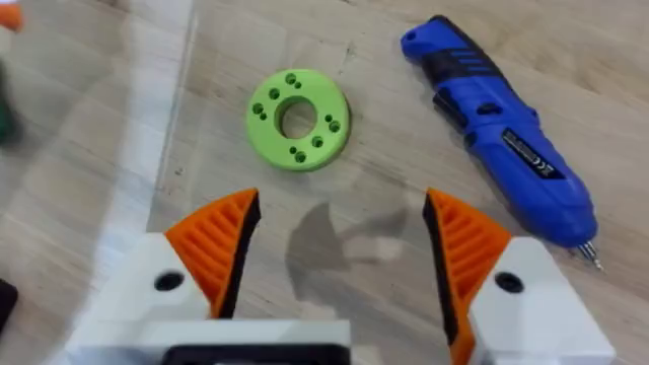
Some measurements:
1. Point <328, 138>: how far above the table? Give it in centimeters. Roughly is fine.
Point <328, 138> is 2 centimeters above the table.
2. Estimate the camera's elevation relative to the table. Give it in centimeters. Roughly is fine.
The lens's height over the table is 32 centimeters.
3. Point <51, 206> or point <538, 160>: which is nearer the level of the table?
The one that's lower is point <51, 206>.
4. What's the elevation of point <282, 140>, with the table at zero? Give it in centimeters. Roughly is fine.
Measured up from the table, point <282, 140> is at 2 centimeters.
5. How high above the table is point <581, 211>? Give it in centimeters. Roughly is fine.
Point <581, 211> is 5 centimeters above the table.
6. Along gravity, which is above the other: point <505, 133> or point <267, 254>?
Of point <505, 133> and point <267, 254>, point <505, 133> is higher.
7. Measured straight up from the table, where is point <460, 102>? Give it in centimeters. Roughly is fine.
Point <460, 102> is 3 centimeters above the table.
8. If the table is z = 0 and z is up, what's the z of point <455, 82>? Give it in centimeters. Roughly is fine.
Measured up from the table, point <455, 82> is at 4 centimeters.
